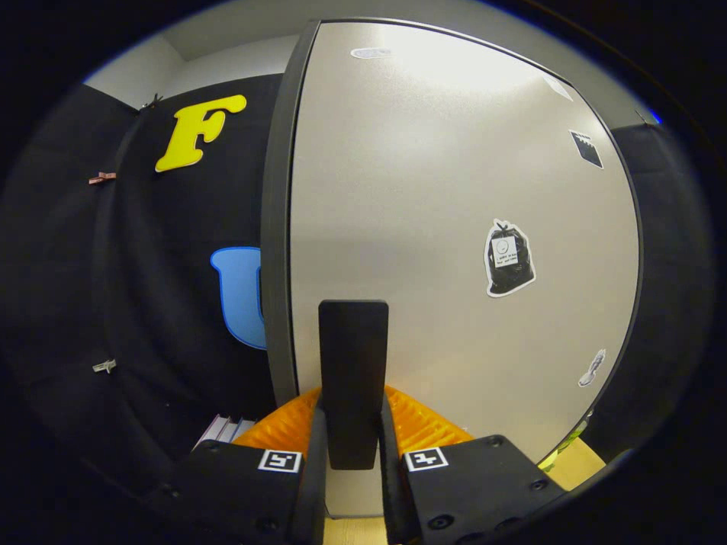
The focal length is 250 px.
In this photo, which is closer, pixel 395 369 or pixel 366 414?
pixel 366 414

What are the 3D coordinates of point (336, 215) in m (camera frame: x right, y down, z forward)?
(-0.015, -0.035, 0.131)

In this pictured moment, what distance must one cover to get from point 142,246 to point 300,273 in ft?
2.333

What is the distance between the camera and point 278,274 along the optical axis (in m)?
0.132

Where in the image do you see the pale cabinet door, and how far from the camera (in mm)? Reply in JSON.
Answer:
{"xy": [455, 242], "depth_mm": 136}

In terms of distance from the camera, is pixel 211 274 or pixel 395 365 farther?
pixel 211 274

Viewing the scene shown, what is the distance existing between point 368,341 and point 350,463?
0.095m

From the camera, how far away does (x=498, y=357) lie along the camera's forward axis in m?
0.146

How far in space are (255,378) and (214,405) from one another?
0.662 feet

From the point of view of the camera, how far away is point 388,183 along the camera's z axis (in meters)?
0.131

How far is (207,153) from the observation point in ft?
1.758

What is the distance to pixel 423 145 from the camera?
5.15 inches

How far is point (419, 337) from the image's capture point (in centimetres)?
14.0

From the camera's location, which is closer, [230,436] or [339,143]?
[339,143]

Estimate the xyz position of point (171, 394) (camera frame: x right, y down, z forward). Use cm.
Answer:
(-59.8, 43.2, 51.2)

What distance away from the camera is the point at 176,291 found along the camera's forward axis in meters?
0.539

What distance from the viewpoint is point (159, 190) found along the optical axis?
51.1 cm

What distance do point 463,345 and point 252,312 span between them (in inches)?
21.34
